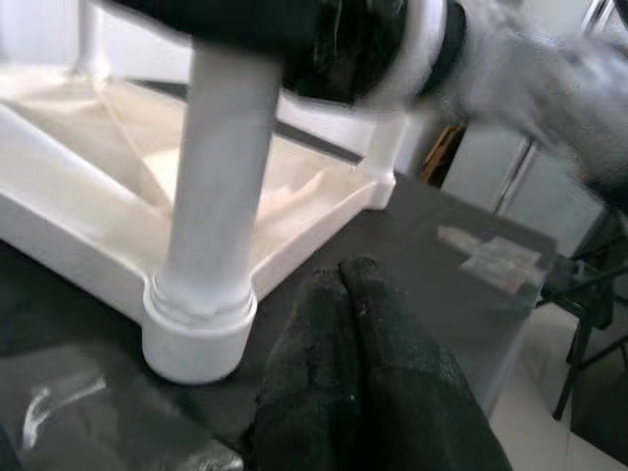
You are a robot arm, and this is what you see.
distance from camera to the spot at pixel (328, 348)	0.064 meters
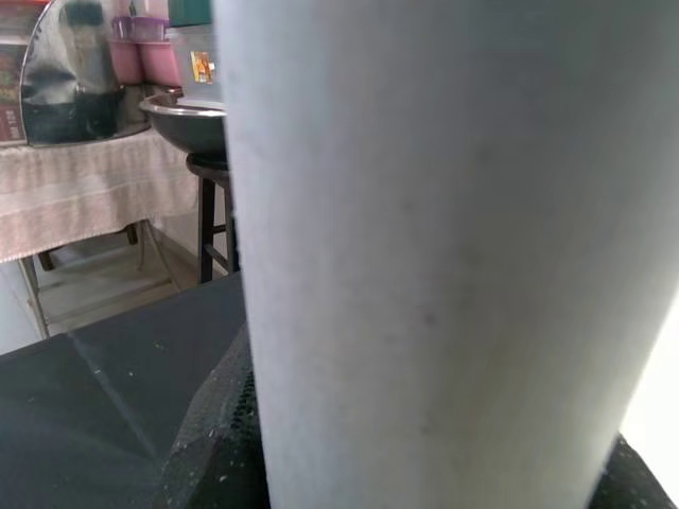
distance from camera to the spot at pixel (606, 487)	0.063 meters
